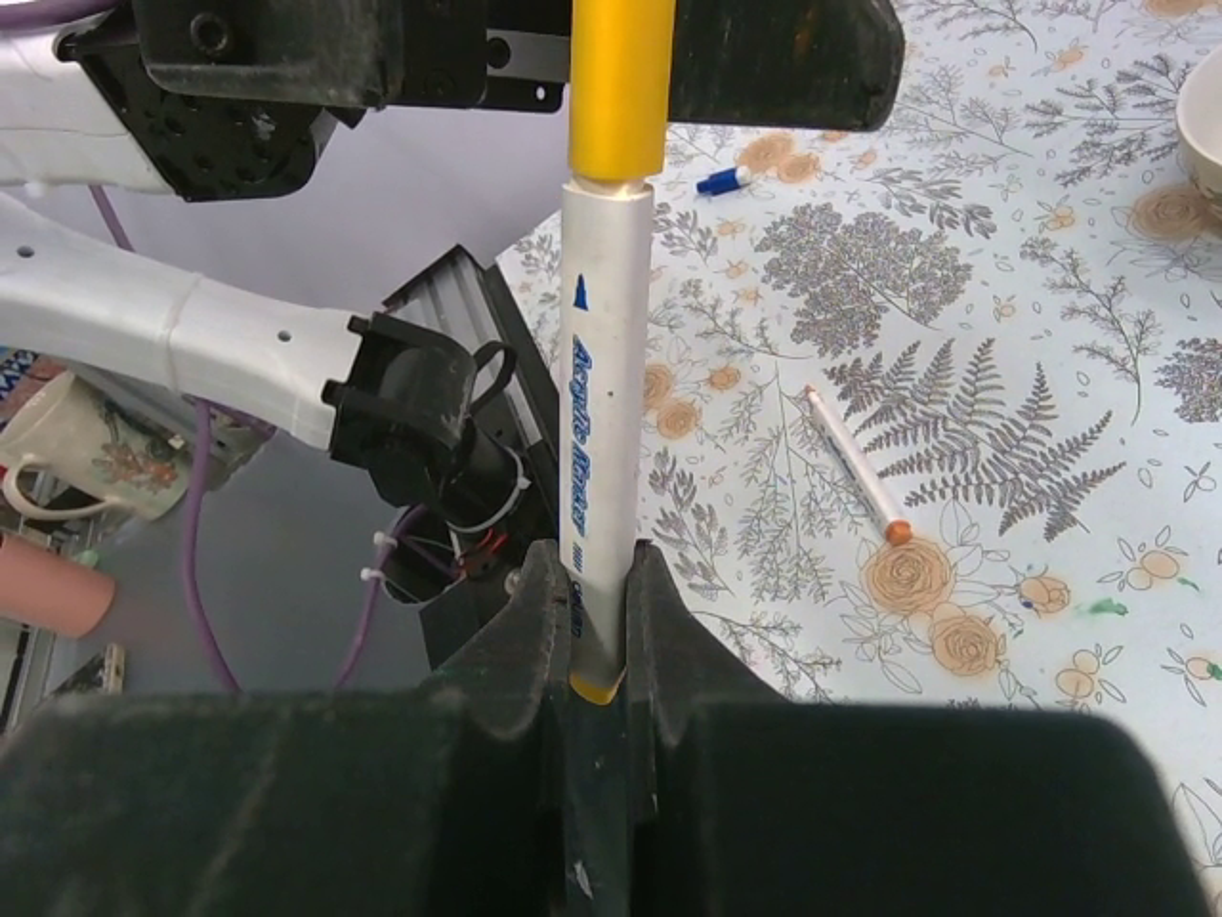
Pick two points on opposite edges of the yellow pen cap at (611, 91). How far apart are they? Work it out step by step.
True span: about 1.2 cm
Edges: (572, 91), (667, 93)
Span in the image = sqrt((667 - 572)^2 + (93 - 91)^2) = 95 px
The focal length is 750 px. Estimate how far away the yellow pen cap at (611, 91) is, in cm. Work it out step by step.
Depth = focal length * true span / span in the image = 750 * 1.2 / 95 = 9.5 cm
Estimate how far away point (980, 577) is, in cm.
33.5
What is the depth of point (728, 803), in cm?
3.3
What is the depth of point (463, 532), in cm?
49.4
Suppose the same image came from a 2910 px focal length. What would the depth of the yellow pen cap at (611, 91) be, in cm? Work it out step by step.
Depth = focal length * true span / span in the image = 2910 * 1.2 / 95 = 36.8 cm
